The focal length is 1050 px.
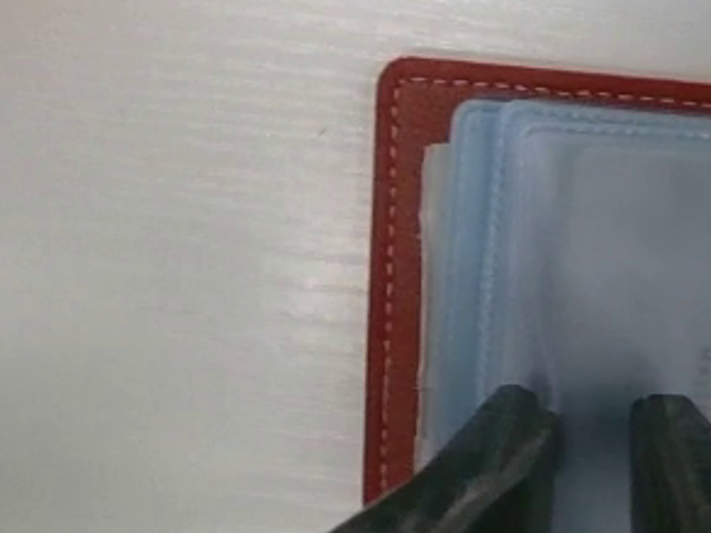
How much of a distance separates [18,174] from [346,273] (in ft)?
0.176

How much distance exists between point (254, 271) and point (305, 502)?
0.040 metres

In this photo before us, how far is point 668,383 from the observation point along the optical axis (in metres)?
0.153

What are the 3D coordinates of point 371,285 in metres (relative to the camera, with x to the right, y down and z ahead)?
(0.003, 0.003, 0.169)

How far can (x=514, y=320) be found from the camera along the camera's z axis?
157 millimetres

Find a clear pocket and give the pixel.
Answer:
(558, 271)

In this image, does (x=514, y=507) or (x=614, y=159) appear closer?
(x=514, y=507)

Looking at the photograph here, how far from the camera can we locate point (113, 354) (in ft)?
0.606

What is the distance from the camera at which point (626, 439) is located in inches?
6.14

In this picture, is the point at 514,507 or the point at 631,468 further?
the point at 631,468

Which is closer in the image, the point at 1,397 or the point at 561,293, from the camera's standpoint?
the point at 561,293

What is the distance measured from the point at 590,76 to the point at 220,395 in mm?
80

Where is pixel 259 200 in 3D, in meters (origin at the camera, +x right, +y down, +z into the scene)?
(-0.014, -0.010, 0.171)

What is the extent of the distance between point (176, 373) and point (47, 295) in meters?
0.024

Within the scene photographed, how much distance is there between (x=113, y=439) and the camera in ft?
0.618

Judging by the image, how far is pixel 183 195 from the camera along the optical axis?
17.4 centimetres

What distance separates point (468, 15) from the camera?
156mm

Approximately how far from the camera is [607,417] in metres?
0.156
